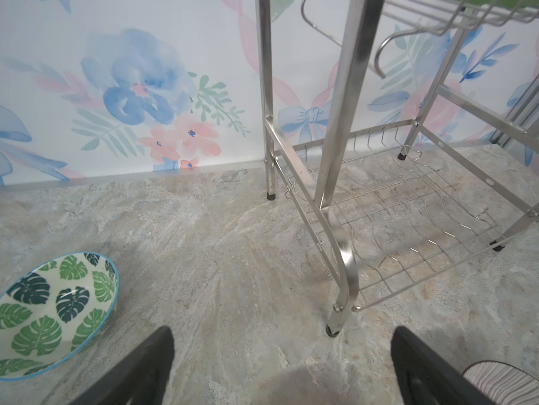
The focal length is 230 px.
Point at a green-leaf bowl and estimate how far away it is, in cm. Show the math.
Position in the image: (51, 313)
Endpoints: (20, 279), (74, 354)
Span in the image = √((74 − 20)² + (354 − 279)²) = 92 px
Actual span ≈ 10.0 cm
Depth = focal length × actual span / span in the image = 230 × 10.0 / 92 = 25.0 cm
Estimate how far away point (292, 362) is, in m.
0.263
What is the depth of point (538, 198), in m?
0.442
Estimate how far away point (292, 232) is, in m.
0.374
